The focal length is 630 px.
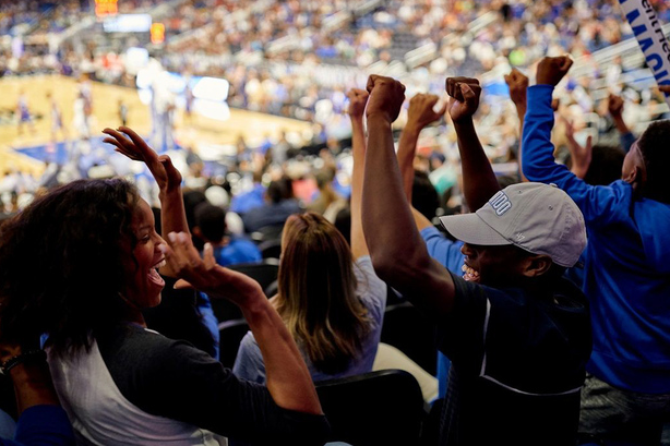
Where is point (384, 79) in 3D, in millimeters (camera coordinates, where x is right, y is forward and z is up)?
(117, 1487, 338)

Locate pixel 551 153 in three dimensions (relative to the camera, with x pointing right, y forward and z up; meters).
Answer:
(0.76, 2.20, 0.24)

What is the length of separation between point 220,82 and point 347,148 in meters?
7.96

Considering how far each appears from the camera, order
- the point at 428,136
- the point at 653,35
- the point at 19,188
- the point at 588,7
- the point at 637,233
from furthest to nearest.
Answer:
1. the point at 588,7
2. the point at 428,136
3. the point at 19,188
4. the point at 653,35
5. the point at 637,233

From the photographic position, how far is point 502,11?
20644 mm

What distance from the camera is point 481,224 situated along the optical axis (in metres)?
1.51

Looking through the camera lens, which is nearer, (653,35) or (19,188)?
(653,35)

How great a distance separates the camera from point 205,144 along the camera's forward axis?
685 inches

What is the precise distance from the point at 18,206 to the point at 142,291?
8.32 meters

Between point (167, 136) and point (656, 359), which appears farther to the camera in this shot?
point (167, 136)

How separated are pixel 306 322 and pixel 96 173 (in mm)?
10908

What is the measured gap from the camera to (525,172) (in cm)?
225

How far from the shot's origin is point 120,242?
1.39 m

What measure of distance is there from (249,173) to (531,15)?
13.5 meters

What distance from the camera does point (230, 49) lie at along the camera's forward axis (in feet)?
87.0

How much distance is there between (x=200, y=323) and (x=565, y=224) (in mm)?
1261

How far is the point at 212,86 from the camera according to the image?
20980 millimetres

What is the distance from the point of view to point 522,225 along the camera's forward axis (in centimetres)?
146

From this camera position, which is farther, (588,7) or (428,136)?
(588,7)

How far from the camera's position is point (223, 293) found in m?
1.37

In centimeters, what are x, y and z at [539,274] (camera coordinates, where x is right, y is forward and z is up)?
(48, 149, -12)

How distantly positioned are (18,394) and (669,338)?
77.3 inches

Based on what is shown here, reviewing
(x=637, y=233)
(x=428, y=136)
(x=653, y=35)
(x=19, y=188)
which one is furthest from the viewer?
(x=428, y=136)
